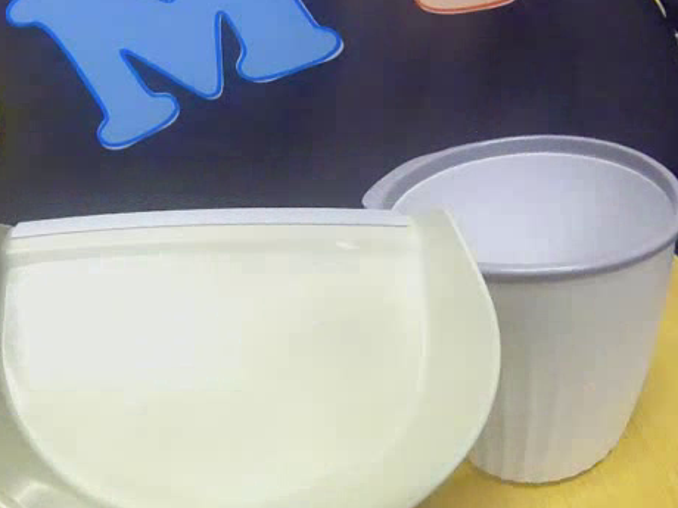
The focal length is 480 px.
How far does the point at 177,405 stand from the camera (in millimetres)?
146

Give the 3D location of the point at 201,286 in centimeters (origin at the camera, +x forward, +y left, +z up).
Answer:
(17.0, 5.1, -1.3)

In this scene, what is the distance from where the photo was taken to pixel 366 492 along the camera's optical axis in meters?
0.134

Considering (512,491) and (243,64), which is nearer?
(512,491)

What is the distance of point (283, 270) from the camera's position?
0.179 metres

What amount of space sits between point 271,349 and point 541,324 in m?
0.165

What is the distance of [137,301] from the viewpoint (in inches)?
6.37

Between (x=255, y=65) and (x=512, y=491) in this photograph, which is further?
(x=255, y=65)

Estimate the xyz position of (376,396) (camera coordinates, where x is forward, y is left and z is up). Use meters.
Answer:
(0.161, -0.015, -0.056)

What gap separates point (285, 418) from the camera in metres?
0.151

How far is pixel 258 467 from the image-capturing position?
0.140m

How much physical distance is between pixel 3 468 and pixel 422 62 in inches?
28.45

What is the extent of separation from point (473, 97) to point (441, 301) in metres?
0.626

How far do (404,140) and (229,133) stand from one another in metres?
0.256

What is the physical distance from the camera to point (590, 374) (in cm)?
26.0

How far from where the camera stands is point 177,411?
0.145m

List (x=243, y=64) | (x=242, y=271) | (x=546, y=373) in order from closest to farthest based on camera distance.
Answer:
(x=242, y=271) → (x=546, y=373) → (x=243, y=64)

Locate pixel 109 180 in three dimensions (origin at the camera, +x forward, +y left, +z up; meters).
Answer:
(0.612, 0.316, 0.132)

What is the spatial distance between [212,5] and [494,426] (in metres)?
0.629

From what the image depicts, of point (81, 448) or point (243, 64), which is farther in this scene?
point (243, 64)

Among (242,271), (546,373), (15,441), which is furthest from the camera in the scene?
(546,373)

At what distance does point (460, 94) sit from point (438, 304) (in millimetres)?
614

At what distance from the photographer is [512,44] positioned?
2.199 feet
